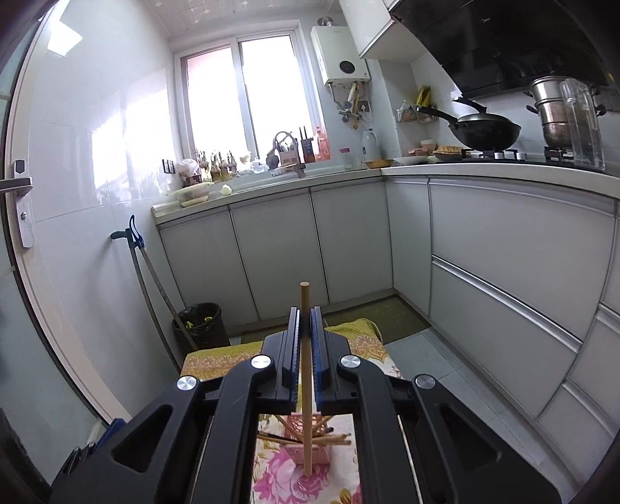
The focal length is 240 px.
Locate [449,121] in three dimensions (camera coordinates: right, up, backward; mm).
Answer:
(534, 501, -662)

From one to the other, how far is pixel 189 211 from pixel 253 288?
0.519 metres

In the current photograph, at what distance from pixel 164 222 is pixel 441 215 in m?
1.255

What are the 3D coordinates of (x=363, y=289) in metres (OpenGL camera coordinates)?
(0.334, -0.192, -1.354)

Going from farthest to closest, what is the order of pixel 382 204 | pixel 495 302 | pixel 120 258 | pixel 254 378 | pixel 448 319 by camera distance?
pixel 382 204, pixel 448 319, pixel 120 258, pixel 495 302, pixel 254 378

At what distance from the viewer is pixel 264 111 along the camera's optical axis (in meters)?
1.588

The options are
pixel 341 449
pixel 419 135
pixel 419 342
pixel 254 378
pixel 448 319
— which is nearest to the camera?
pixel 254 378

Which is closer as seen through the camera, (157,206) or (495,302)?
(495,302)

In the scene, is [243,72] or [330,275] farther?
[243,72]

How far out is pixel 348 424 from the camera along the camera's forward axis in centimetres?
40.9

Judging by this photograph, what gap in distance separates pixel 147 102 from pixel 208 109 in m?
0.610

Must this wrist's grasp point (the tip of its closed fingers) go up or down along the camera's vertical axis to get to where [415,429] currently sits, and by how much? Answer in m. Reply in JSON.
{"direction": "down", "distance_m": 0.016}

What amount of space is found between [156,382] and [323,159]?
167.4 centimetres

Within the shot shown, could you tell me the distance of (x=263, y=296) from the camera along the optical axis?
1.257m

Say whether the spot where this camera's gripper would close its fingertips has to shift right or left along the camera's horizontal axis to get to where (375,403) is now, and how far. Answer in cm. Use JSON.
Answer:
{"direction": "right", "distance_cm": 1.9}

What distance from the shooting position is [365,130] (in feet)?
5.128

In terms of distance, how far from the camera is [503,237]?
1.657 feet

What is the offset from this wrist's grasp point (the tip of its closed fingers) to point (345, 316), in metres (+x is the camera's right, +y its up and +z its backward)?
(0.230, -0.305, -1.204)

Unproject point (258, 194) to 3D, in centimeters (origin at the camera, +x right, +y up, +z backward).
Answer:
(-22.5, 29.5, -109.2)

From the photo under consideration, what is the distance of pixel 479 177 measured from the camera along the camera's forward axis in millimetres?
544

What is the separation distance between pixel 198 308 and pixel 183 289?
149 mm

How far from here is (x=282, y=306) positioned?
1.295 m

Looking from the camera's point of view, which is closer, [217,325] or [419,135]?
[217,325]

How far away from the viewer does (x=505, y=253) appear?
0.503 meters

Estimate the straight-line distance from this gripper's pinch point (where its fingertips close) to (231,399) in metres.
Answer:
0.074

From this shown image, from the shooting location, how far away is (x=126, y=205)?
2.576ft

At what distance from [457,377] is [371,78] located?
6.184ft
